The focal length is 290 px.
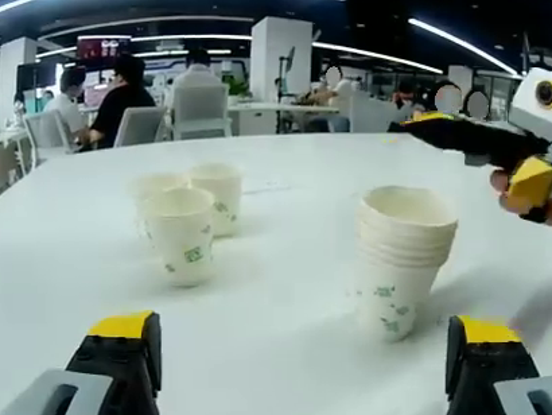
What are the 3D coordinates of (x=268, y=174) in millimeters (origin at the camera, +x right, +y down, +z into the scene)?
(-17, -72, 626)

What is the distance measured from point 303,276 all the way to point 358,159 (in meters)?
0.566

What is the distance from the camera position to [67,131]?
67.62 inches

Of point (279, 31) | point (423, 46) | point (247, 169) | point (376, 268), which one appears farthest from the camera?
point (279, 31)

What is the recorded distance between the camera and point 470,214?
0.418 metres

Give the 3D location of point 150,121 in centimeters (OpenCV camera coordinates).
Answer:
(-82.5, -53.1, 165.6)

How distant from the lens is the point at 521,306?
202 mm

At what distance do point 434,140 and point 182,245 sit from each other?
0.235 meters

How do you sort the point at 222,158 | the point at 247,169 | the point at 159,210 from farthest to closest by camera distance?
the point at 222,158
the point at 247,169
the point at 159,210

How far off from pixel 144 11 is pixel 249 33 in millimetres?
2378

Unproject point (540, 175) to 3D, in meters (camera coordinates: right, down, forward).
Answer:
(0.151, -0.016, 0.111)

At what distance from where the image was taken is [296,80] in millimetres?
5321

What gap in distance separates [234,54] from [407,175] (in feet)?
19.848

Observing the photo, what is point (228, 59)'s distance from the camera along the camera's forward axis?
5.603 metres

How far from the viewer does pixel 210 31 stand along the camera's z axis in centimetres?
517.5

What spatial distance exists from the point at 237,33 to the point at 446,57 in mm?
4392

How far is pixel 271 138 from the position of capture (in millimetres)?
1072

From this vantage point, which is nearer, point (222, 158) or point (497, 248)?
point (497, 248)

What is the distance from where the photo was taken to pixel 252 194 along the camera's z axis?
51.5 cm

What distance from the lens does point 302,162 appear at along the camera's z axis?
729 millimetres

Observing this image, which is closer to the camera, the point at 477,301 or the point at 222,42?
the point at 477,301

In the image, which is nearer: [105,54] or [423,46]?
[105,54]

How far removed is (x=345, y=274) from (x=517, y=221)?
0.376 metres
